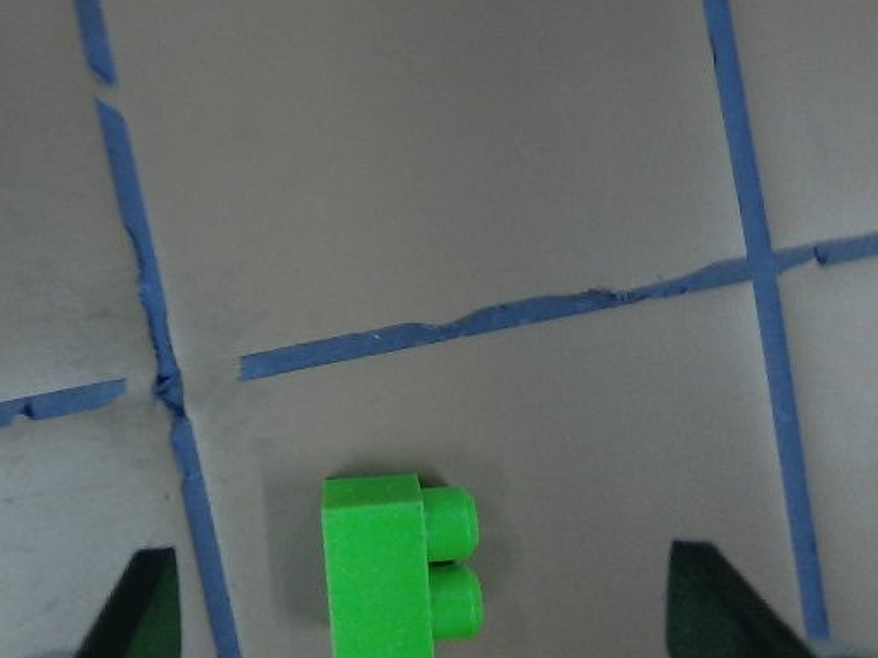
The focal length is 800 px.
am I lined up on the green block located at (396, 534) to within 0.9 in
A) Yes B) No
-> B
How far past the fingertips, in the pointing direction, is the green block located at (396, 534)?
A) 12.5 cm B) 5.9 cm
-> A
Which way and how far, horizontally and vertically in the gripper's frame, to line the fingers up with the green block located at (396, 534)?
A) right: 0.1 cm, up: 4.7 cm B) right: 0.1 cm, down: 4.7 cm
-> B
